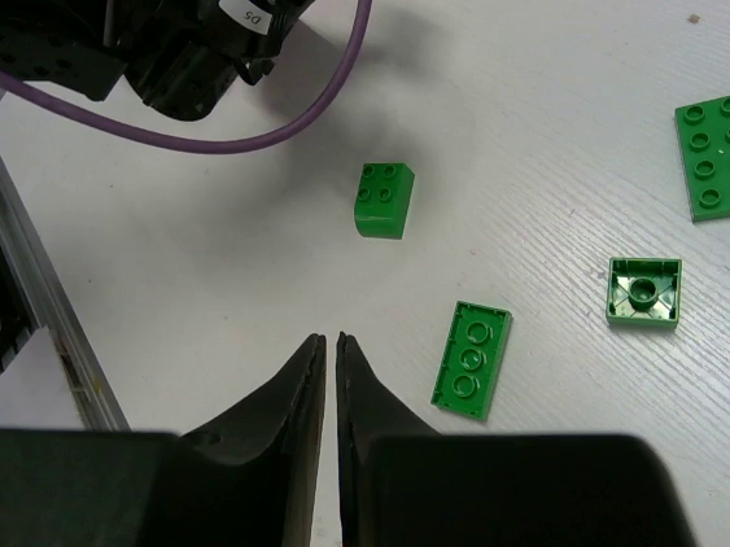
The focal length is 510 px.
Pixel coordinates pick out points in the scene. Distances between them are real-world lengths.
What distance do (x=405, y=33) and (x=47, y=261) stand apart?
0.451 metres

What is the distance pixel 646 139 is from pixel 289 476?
30.4cm

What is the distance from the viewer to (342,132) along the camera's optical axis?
399 mm

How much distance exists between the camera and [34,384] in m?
0.504

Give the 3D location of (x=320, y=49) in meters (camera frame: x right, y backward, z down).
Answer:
(-0.037, -0.434, -0.189)

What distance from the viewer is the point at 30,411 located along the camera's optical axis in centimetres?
49.6

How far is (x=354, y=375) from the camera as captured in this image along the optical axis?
0.109m

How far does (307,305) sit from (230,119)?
20.6 cm

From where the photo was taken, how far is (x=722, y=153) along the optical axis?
264 millimetres

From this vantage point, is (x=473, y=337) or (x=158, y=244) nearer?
(x=473, y=337)

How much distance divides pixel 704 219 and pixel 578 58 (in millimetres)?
128

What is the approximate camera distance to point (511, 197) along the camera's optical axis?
32.1 cm

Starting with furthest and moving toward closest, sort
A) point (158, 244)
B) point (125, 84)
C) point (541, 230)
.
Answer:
point (125, 84)
point (158, 244)
point (541, 230)

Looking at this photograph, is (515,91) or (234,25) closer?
(234,25)

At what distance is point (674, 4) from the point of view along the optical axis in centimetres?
30.4

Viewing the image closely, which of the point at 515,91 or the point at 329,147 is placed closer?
the point at 515,91

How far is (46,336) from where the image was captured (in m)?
0.516

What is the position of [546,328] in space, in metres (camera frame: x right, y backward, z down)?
(0.103, -0.291, 0.032)

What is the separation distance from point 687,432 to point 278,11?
0.939 ft

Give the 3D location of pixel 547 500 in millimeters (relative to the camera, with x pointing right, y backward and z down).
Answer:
(11, -31, 14)

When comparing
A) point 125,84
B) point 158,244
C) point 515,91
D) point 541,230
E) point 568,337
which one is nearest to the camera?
point 568,337

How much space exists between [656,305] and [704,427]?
0.204 ft

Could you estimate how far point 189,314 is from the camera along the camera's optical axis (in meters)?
0.427
